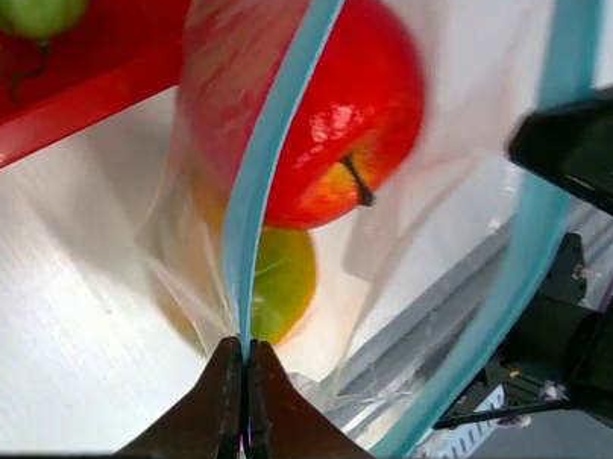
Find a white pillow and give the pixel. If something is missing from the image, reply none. none
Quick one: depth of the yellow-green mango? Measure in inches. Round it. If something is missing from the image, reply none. 10 inches
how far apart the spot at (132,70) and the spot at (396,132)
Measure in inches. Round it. 4 inches
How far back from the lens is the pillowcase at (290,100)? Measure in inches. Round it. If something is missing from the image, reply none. none
